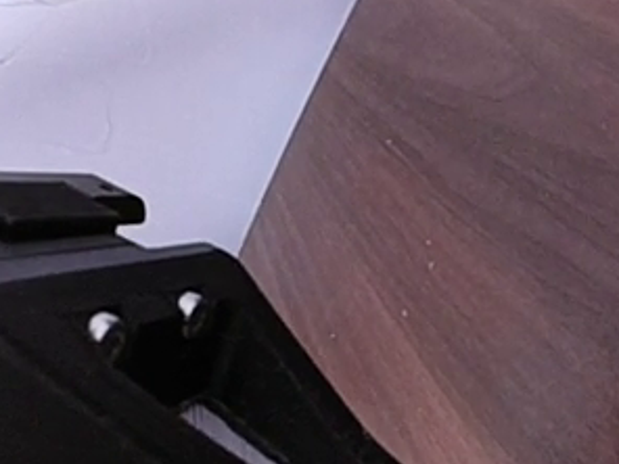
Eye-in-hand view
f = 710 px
**How distant is the surface at (224, 226) from the surface at (220, 128) (millimetres)? Leave out the unit.**
69

**I want the one farther from the camera, the surface at (90, 318) or the surface at (187, 7).**
surface at (187, 7)

**How far away does the surface at (126, 333) sit from the point where this was shot (millimetres)? Leave out the unit.**
87

**Check if the surface at (132, 13) is closer to camera than the surface at (461, 99). Yes or no?**
No.

